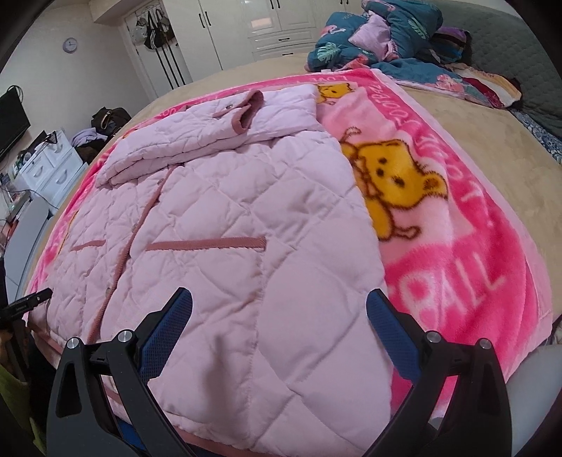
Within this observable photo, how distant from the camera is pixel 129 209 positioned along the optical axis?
0.911 ft

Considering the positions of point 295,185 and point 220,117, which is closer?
point 295,185

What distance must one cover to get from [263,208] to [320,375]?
15.5cm

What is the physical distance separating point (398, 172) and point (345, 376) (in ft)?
0.765

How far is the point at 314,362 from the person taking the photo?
0.101 metres

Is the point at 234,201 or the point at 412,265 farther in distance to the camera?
the point at 234,201

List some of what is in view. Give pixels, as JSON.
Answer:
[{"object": "blanket", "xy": [474, 264]}, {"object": "beige bed", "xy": [492, 148]}]

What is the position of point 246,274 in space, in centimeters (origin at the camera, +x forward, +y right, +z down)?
(16.2, -2.6, 3.4)

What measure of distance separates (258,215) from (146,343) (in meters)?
0.156

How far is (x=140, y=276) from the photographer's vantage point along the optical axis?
0.603ft

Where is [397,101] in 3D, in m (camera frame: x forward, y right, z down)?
(0.386, 0.278, -0.305)

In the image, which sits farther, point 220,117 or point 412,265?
point 220,117

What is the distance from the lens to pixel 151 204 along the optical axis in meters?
0.270

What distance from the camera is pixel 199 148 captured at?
31.5 centimetres

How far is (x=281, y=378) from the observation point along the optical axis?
0.327ft

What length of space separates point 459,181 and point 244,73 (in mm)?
1227

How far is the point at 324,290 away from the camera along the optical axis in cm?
13.2

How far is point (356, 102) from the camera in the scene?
0.396 meters
